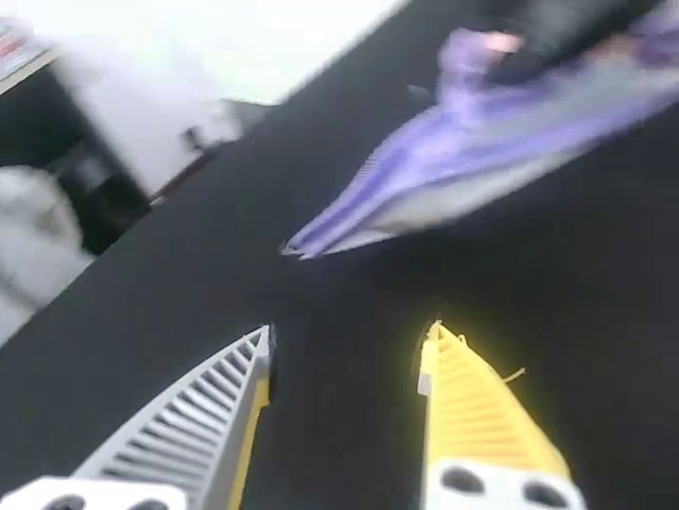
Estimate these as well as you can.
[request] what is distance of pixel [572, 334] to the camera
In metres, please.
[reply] approximately 0.28 m
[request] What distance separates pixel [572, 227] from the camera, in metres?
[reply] approximately 0.32 m
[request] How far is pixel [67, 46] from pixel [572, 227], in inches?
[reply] approximately 67 in
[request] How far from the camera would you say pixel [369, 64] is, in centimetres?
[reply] approximately 61 cm
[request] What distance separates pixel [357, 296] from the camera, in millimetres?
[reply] approximately 374 mm
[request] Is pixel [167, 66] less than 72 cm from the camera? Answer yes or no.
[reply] no
